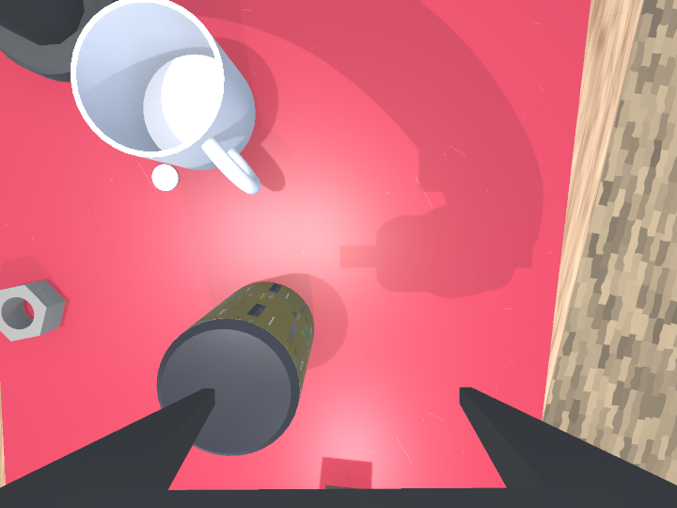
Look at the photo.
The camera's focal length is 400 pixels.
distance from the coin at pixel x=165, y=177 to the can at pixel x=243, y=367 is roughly 169 millimeters
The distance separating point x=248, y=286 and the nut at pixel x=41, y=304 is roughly 151 millimeters.
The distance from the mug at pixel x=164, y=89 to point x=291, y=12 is 106 millimeters.
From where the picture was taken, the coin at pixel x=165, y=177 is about 296 millimeters away.
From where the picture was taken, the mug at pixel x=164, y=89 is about 287 millimeters away.
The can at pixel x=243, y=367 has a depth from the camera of 200 millimeters.
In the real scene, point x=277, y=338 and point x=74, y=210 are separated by 210 millimeters, point to point.
